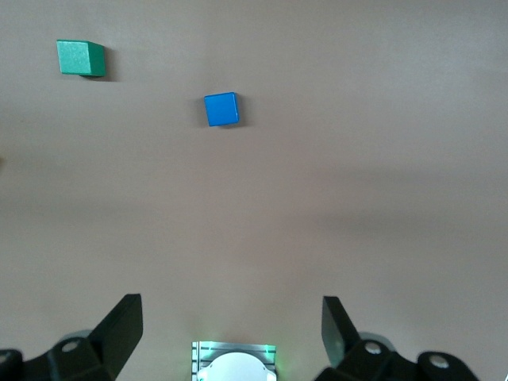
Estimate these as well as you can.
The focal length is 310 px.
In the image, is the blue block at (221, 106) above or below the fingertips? above
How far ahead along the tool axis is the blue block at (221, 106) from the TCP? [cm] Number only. 35.5
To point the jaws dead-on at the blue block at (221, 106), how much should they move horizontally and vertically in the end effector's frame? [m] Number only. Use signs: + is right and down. [-0.042, -0.158]
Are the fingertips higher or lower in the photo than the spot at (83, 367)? higher
